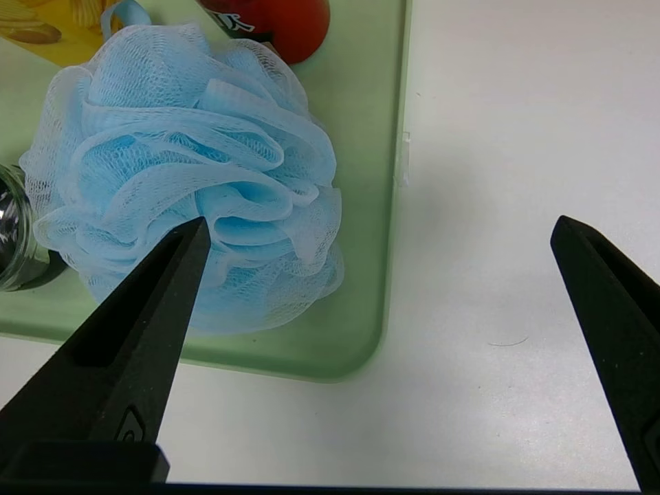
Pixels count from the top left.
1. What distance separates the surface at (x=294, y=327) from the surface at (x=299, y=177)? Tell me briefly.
Estimated: 10.2 centimeters.
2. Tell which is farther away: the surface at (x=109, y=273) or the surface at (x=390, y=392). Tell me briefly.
The surface at (x=390, y=392).
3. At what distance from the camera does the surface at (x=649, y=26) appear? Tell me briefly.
Estimated at 22.5 centimeters.
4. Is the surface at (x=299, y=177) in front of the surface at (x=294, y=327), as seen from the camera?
yes
